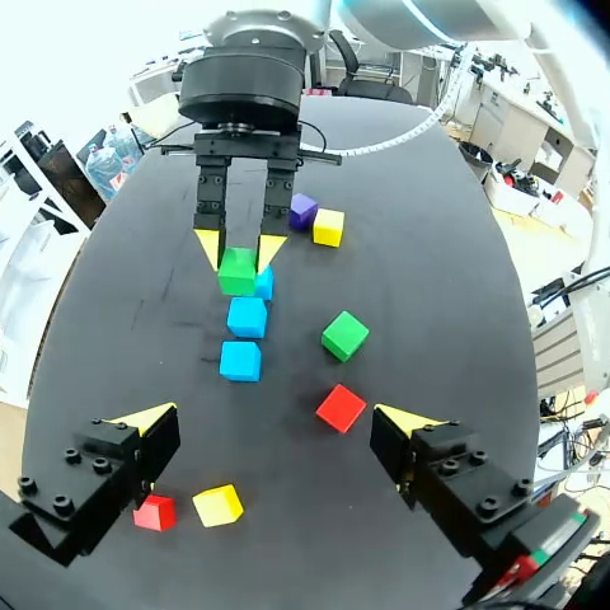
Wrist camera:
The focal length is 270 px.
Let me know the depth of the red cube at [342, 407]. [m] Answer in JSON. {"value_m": 0.201}
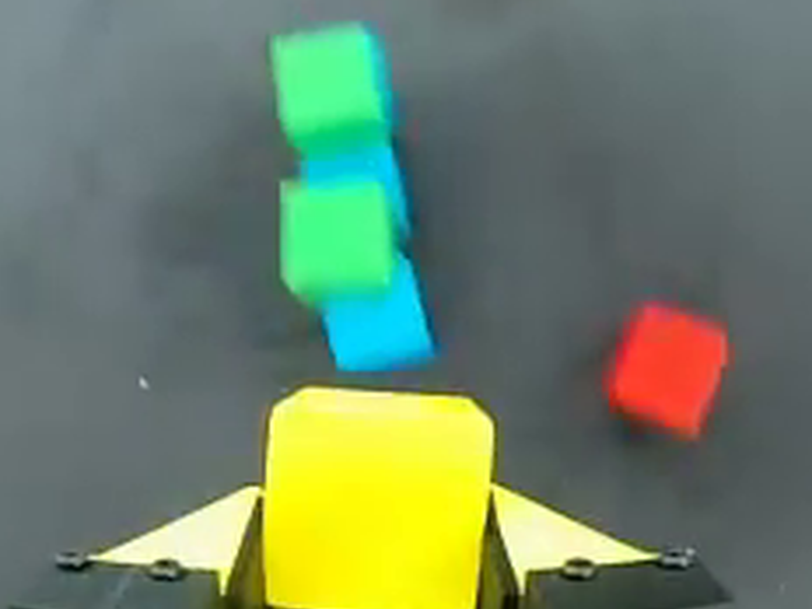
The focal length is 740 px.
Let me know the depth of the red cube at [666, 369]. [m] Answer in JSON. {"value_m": 0.216}
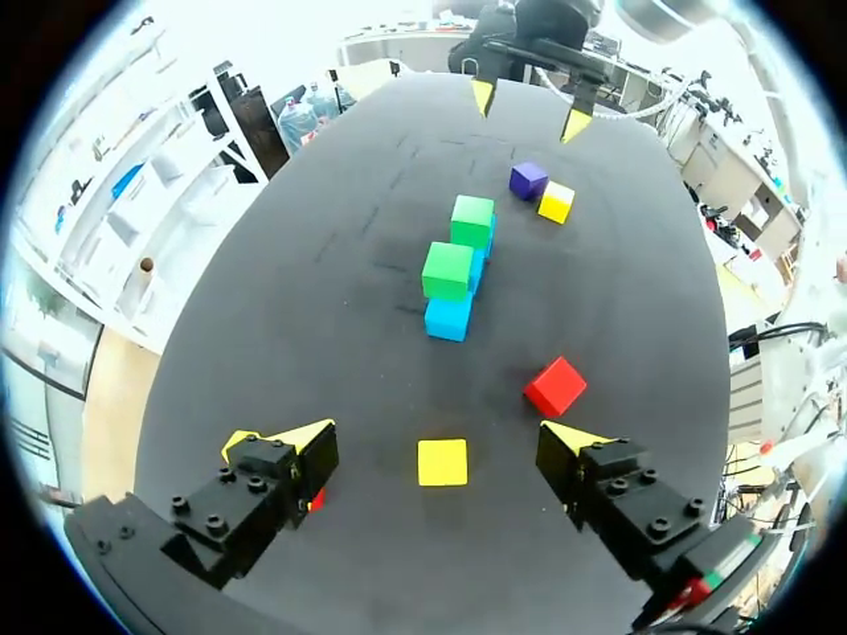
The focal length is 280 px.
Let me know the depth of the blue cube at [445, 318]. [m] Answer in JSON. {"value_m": 0.197}
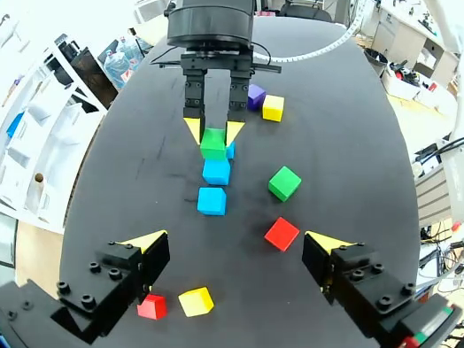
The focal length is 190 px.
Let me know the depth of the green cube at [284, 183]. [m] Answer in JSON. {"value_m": 0.226}
